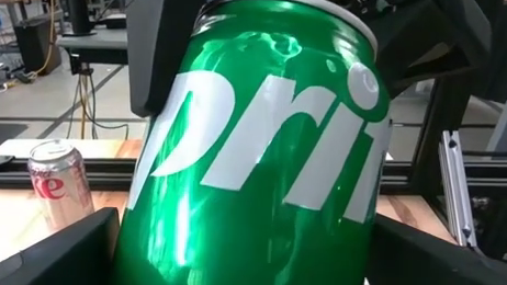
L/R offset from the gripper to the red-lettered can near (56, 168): 7.5 inches to the left
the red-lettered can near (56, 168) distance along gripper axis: 11.9 inches
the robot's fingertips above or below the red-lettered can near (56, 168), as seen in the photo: below
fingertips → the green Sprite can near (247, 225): 1.7 inches
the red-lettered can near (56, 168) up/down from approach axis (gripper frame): 3.8 inches down
